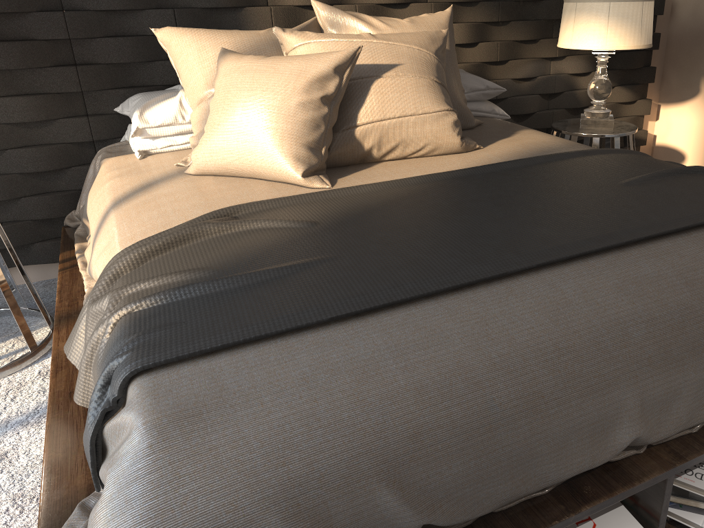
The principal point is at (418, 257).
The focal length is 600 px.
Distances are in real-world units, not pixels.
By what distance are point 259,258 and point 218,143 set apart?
0.67 meters

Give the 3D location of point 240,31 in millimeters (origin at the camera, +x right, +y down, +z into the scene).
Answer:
(-631, -804, 2151)

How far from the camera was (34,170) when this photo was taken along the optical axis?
244cm

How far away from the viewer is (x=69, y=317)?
1810 mm

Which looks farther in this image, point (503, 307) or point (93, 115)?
point (93, 115)

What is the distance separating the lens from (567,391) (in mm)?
1071

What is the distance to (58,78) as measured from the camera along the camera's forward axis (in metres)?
2.38

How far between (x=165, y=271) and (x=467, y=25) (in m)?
2.32

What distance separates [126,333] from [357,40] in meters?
1.32

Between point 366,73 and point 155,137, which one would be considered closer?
point 366,73

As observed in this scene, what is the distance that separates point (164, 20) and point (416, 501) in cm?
229

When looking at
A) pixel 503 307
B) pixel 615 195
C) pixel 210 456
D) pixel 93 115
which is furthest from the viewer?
pixel 93 115

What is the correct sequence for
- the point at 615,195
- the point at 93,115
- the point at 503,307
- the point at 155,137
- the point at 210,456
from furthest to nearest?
the point at 93,115 → the point at 155,137 → the point at 615,195 → the point at 503,307 → the point at 210,456

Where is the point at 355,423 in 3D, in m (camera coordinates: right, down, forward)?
(-0.10, 0.26, 0.94)

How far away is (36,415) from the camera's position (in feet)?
5.90

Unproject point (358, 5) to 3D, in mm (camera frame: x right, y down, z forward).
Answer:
(-277, -1174, 2809)

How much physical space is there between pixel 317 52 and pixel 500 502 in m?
1.54

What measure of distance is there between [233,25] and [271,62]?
97 centimetres

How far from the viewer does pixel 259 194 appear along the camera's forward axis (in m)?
1.72

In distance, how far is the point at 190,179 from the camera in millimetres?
1898

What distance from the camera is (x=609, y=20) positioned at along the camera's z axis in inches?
111

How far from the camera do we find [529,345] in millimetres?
1090

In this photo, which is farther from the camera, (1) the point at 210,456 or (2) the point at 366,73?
(2) the point at 366,73
